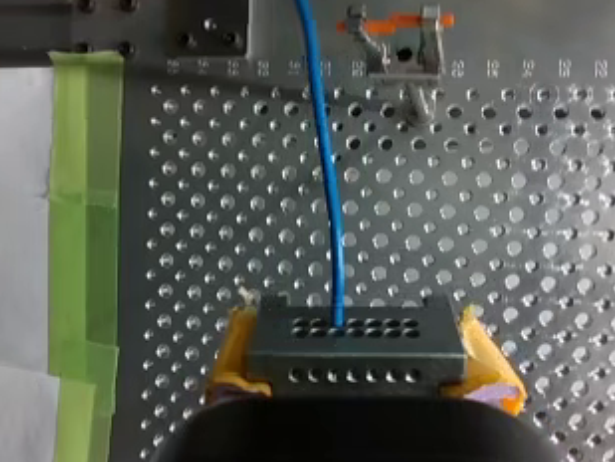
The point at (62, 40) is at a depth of 41.7 centimeters.
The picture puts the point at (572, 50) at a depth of 33.8 centimeters.
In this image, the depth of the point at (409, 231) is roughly 36.1 centimeters.
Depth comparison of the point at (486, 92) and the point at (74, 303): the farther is the point at (74, 303).
